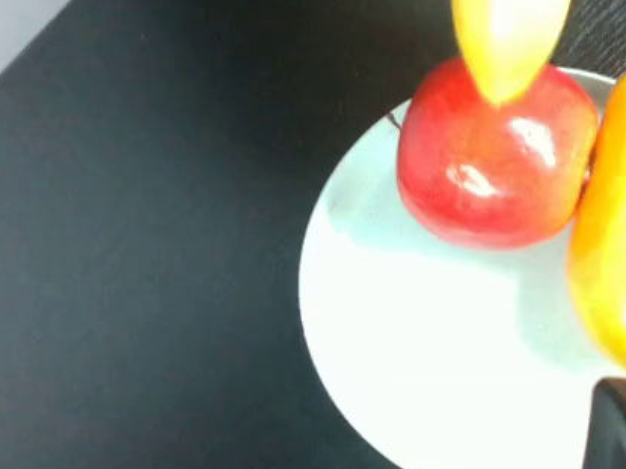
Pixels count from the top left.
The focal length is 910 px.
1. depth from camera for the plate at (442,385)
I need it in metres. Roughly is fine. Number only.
0.40
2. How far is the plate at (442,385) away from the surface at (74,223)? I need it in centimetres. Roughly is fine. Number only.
22
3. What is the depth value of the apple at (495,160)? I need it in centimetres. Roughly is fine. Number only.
36
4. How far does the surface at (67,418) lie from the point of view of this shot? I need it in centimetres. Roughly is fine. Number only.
46
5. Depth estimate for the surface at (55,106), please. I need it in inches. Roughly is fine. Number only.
20
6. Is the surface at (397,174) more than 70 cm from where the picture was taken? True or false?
false
